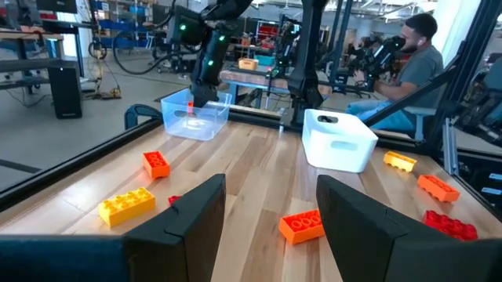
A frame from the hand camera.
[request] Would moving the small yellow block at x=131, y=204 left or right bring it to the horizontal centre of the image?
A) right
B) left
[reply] A) right
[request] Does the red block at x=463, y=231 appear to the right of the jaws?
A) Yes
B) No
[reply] A) Yes
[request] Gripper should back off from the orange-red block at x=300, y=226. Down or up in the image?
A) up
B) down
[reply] A) up
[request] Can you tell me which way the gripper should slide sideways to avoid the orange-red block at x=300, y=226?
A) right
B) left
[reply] B) left
